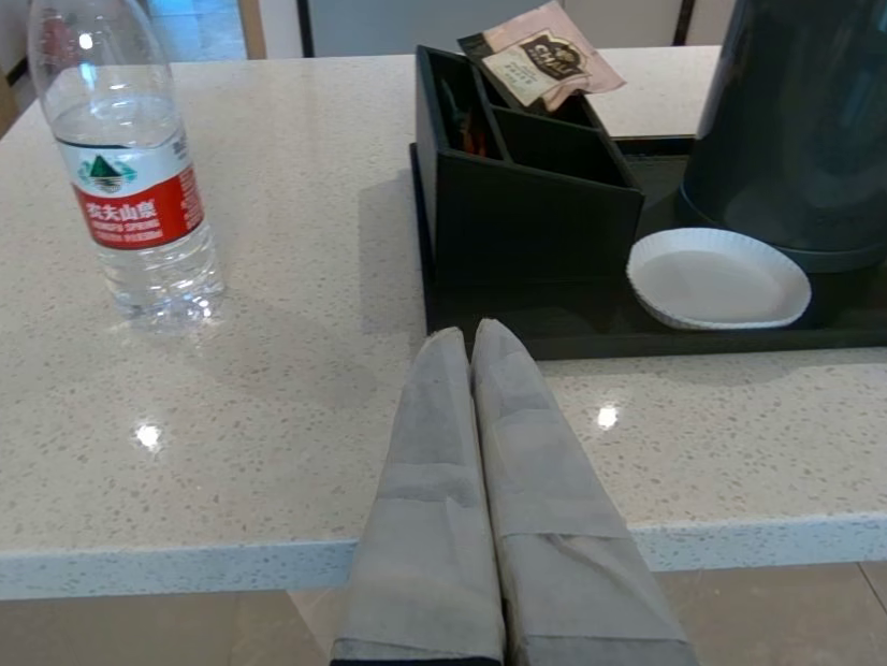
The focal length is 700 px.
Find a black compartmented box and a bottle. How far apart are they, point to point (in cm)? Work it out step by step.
Black compartmented box: at (539, 206), depth ≈ 39.0 cm
Bottle: at (96, 58), depth ≈ 30.7 cm
Offset across the image ≈ 21.7 cm
Depth offset = 39.0 - 30.7 = 8.3 cm
Distance = √(offset across the image² + depth offset²) = √(21.7² + 8.3²) = 23.2 cm
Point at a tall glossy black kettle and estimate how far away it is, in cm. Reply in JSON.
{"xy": [849, 74], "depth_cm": 36.5}
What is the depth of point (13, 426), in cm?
36.3
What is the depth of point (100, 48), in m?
0.306
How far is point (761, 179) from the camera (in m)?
0.418
